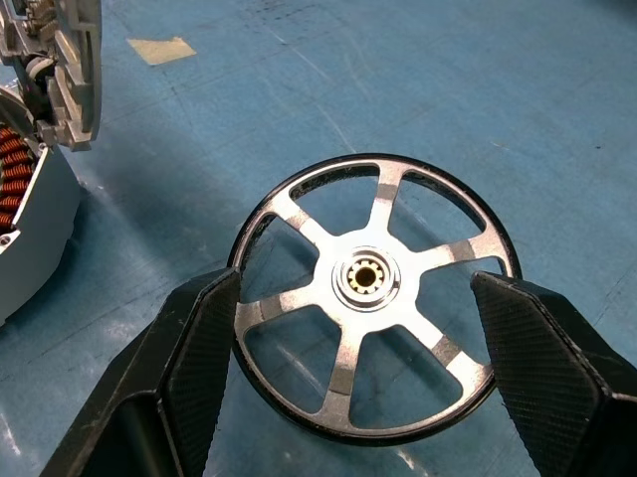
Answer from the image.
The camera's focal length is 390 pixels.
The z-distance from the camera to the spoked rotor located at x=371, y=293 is 11.4 cm.
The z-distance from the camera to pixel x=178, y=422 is 6.2 cm.
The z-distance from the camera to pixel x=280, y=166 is 17.1 cm.
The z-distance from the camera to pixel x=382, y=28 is 23.7 cm.
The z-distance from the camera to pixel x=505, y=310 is 8.8 cm.
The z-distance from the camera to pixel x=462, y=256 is 11.3 cm.
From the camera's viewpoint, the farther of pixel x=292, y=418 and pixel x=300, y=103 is pixel x=300, y=103.
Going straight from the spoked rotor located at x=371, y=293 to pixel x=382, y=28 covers 19.1 cm.
